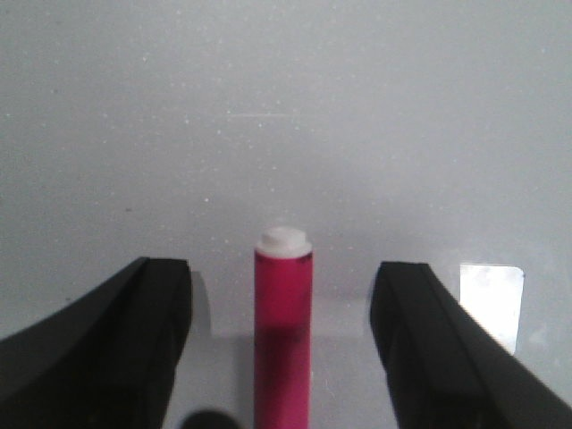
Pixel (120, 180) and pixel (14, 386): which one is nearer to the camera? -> Pixel (14, 386) is closer.
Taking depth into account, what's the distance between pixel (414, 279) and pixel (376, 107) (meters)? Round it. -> Roughly 0.05 m.
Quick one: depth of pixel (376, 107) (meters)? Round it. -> It's 0.12 m away.
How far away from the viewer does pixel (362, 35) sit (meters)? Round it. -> Approximately 0.12 m.
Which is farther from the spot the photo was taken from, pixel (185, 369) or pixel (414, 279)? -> I think pixel (185, 369).
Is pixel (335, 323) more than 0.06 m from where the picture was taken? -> Yes
